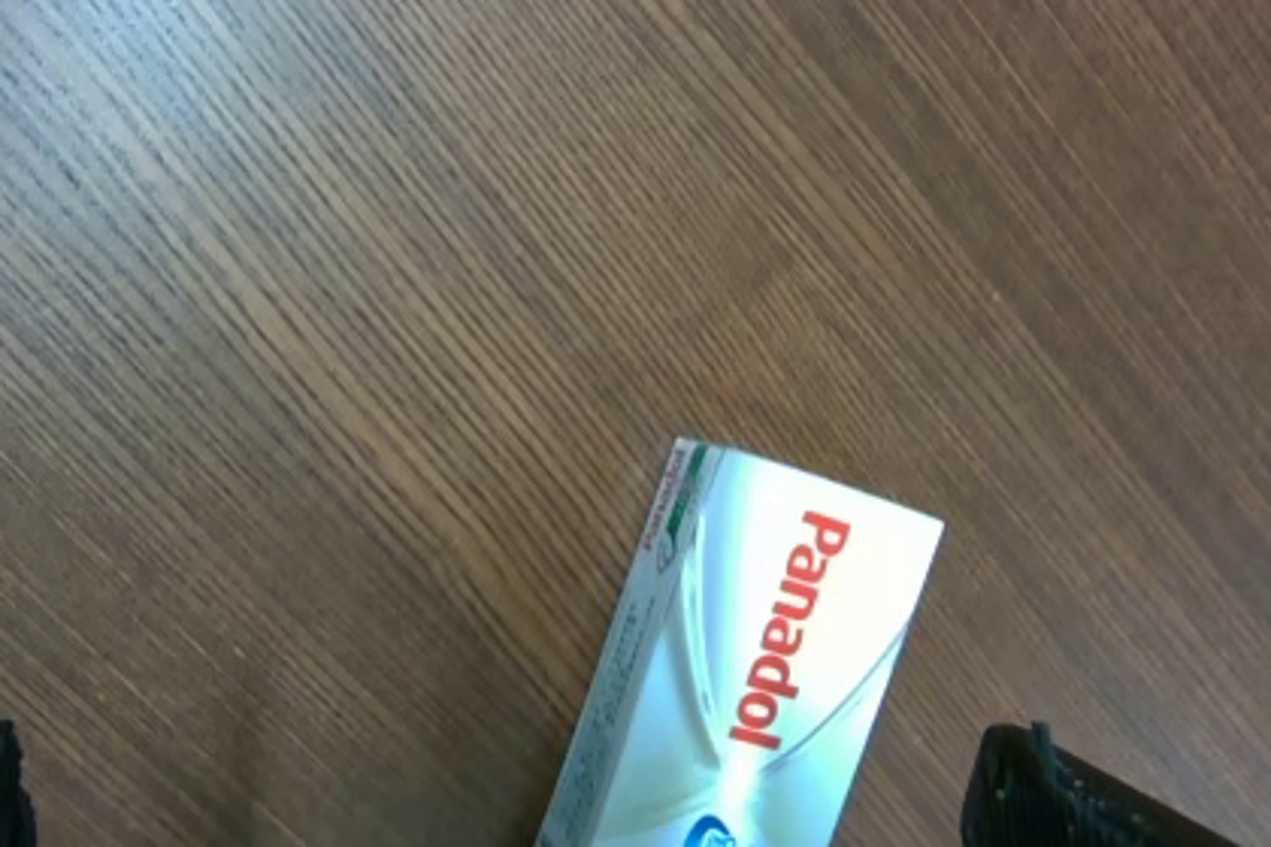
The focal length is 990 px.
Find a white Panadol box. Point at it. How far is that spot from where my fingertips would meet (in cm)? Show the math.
Where the fingertips would meet: pixel (492, 776), depth: about 9.5 cm
White Panadol box: pixel (779, 573), depth: about 19.0 cm
Ahead = object depth - fingertip depth = 19.0 - 9.5 = 9.5 cm
Right of the fingertips: about 5.4 cm
Down from the fingertips: about -0.6 cm
Straight-line distance = sqrt(ahead^2 + right^2 + down^2) = sqrt(9.5^2 + 5.4^2 + (-0.6)^2) = 10.9 cm
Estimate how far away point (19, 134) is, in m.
0.18
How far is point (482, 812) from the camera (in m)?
0.21
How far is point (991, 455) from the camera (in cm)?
22.3
